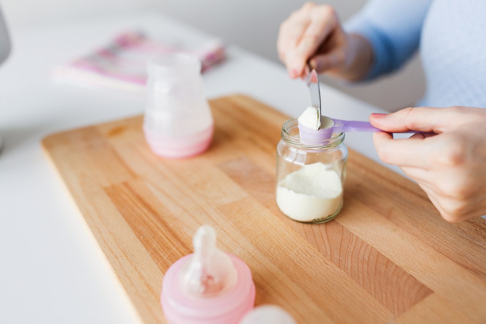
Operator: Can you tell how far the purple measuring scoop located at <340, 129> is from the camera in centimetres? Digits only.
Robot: 46.4
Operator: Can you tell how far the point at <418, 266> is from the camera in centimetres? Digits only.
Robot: 44.0
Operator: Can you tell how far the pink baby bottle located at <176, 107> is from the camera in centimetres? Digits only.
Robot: 54.7
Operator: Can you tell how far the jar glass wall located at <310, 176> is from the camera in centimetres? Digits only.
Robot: 49.3
